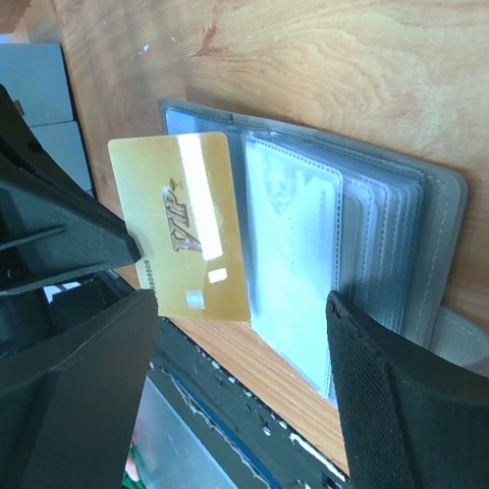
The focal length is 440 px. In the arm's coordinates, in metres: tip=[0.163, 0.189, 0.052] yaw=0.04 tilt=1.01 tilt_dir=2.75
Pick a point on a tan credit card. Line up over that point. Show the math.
Tan credit card: pixel (173, 168)
Where the gripper would land: (297, 275)
Error right in the picture ~ -0.052 m
Error up in the picture ~ 0.030 m
Picture right, in the arm's axes = (cos(yaw), sin(yaw)) = (cos(0.04), sin(0.04)) = (0.999, 0.040)
Picture up, in the arm's axes = (-sin(yaw), cos(yaw)) = (-0.040, 0.999)
Move = error right * picture right + error up * picture up = -0.052 * (0.999, 0.040) + 0.030 * (-0.040, 0.999) = (-0.053, 0.028) m
New position = tip + move = (0.163, 0.189) + (-0.053, 0.028) = (0.110, 0.217) m
Distance to move = sqrt((-0.053)**2 + 0.028**2) = 0.060 m
Lined up to begin with (within 0.02 m)? 0.060 >= 0.02, so no
